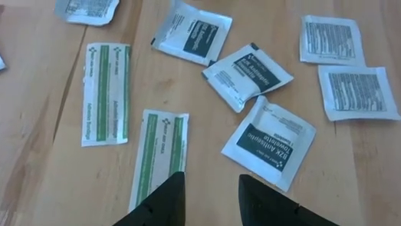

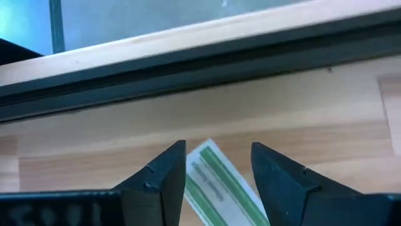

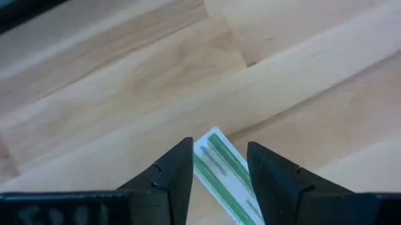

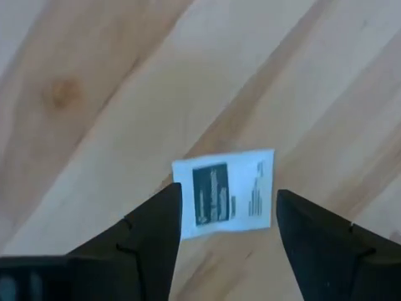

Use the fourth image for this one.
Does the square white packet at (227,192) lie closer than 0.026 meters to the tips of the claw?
no

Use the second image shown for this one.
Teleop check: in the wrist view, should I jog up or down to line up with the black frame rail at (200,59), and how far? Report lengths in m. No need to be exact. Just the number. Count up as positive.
0.05

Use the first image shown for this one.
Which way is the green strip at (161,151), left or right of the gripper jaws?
left

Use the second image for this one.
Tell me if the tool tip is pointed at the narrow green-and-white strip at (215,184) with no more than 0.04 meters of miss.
yes

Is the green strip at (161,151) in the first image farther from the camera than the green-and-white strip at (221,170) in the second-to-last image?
yes

